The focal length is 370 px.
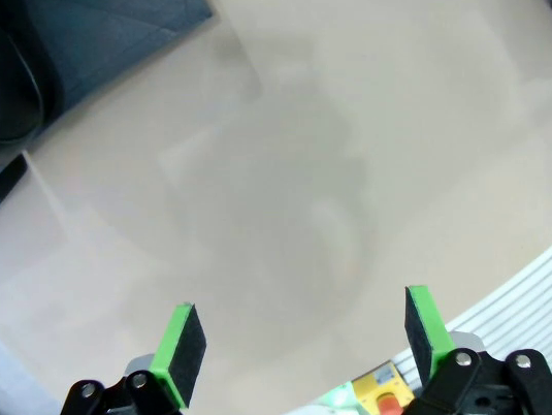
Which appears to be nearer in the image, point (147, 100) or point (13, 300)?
point (147, 100)

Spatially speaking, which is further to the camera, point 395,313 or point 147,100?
point 395,313

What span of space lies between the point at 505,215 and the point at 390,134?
6.26 inches

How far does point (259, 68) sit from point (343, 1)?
91 millimetres

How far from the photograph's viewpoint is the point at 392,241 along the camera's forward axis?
343mm

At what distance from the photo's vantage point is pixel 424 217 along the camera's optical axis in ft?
1.104

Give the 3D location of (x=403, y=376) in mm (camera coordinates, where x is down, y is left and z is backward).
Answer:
(290, -215, -571)

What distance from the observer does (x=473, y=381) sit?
0.078m

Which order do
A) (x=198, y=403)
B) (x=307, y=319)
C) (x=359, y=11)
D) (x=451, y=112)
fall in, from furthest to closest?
1. (x=198, y=403)
2. (x=307, y=319)
3. (x=451, y=112)
4. (x=359, y=11)

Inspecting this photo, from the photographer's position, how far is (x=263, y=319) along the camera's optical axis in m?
0.365

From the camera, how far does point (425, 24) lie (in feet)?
0.920

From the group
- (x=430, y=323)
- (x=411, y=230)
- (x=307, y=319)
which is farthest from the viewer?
(x=307, y=319)

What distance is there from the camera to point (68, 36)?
21.3 cm

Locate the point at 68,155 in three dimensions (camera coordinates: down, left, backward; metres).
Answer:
(-0.046, 0.191, -0.306)

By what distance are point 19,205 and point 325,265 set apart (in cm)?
31.4

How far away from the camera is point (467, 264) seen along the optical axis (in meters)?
0.355

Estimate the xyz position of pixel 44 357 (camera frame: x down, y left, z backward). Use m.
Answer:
(0.186, 0.290, -0.378)

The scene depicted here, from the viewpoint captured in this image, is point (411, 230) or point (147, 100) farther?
point (411, 230)

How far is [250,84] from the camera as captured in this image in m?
0.295

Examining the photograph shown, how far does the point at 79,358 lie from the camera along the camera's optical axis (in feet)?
1.239

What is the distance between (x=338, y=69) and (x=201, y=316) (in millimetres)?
265

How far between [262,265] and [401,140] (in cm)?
17.0

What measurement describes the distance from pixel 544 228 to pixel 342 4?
324 mm
